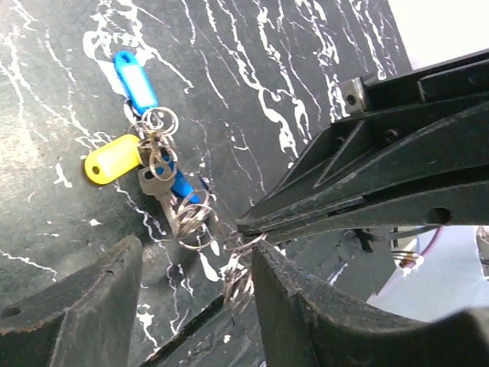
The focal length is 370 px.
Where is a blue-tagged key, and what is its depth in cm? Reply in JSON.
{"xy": [131, 72], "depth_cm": 26.8}
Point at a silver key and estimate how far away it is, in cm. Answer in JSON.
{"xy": [156, 187], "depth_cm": 24.6}
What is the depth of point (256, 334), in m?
0.309
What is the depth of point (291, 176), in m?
0.186
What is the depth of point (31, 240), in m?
0.212
